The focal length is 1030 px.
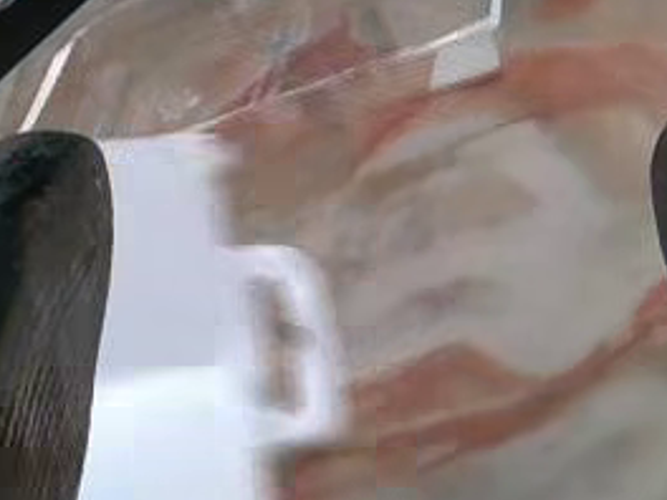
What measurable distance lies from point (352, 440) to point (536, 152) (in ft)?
0.258

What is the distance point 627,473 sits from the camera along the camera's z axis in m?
0.167

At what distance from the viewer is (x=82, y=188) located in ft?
0.284

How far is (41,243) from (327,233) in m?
0.177

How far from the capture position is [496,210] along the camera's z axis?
0.735 feet

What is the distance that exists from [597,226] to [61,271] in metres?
0.148

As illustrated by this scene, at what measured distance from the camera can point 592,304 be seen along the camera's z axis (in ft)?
0.637

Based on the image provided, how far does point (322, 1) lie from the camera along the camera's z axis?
1.081 ft

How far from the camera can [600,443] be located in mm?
174

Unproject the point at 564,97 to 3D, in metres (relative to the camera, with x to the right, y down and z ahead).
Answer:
(0.054, -0.036, 0.238)

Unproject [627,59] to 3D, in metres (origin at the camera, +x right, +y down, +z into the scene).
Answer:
(0.068, -0.044, 0.236)

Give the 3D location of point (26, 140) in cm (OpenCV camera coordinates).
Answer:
(-2.7, -1.0, 8.7)

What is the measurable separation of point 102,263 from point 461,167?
15.2 cm

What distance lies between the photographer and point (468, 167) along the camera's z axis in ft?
0.781

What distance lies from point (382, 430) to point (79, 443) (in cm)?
11.9

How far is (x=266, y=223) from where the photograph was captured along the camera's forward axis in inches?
10.38

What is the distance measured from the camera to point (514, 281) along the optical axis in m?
0.207
